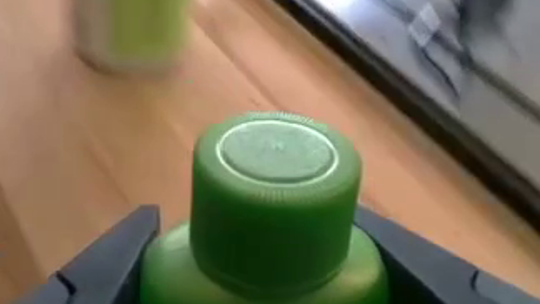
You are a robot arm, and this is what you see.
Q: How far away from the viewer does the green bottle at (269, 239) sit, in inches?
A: 2.6
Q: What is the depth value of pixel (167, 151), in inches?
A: 16.0
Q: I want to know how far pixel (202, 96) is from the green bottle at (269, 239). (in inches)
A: 15.5
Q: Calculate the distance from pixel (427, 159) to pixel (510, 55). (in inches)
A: 71.4
